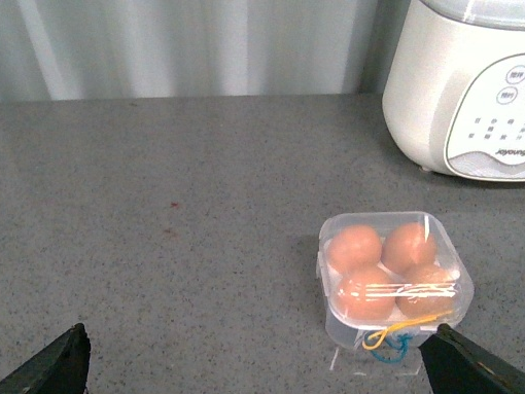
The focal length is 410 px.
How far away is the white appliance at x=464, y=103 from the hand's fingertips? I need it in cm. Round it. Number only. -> 40
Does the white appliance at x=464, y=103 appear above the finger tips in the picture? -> yes
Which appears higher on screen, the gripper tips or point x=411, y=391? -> the gripper tips
